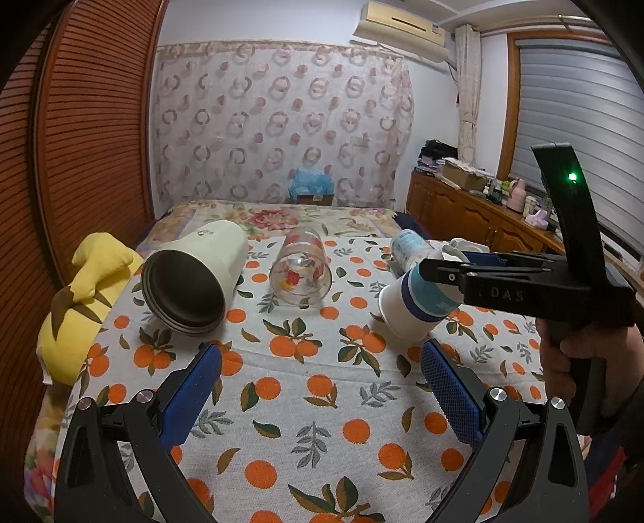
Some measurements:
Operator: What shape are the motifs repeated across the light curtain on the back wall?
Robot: The motifs are ring-shaped.
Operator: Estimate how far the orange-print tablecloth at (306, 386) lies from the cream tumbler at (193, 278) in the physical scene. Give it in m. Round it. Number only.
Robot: 0.18
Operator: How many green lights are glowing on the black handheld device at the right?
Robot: There is one green light glowing on it.
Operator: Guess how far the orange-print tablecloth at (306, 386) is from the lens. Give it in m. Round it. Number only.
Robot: 0.19
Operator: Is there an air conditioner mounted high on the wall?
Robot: Yes, there is an air conditioner near the ceiling.
